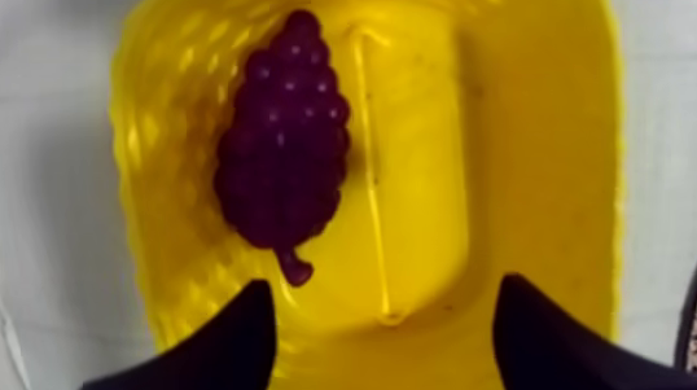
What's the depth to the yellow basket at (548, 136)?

21.4 cm

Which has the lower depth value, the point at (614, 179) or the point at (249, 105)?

the point at (614, 179)

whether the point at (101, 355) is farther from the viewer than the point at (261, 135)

yes

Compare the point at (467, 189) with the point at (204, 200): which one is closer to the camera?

the point at (204, 200)

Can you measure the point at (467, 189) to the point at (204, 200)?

14.5 cm

